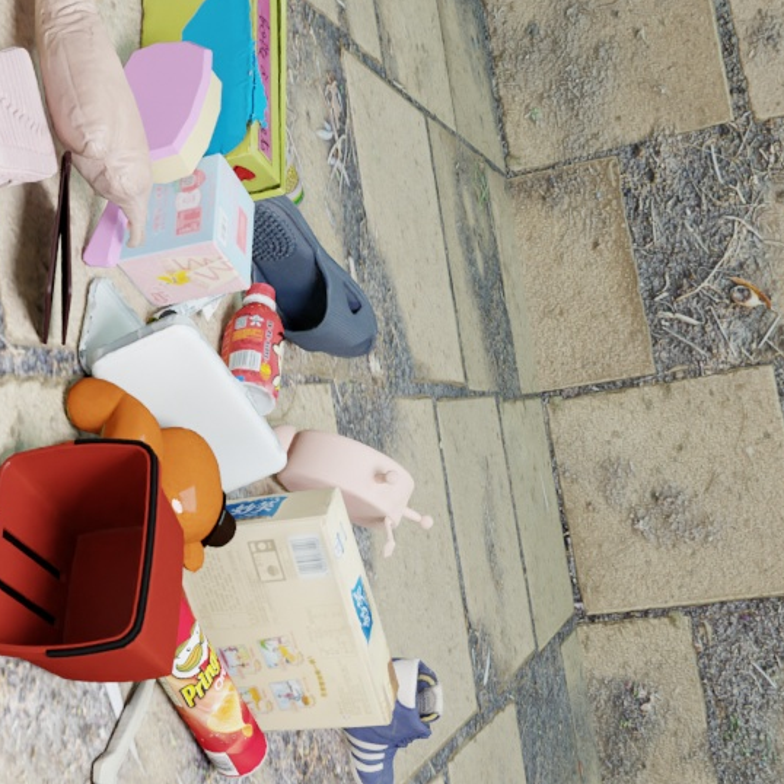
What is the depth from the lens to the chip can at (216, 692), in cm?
107.5
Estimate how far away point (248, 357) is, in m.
1.273
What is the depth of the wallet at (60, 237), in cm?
97.5
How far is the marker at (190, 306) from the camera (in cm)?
121.2
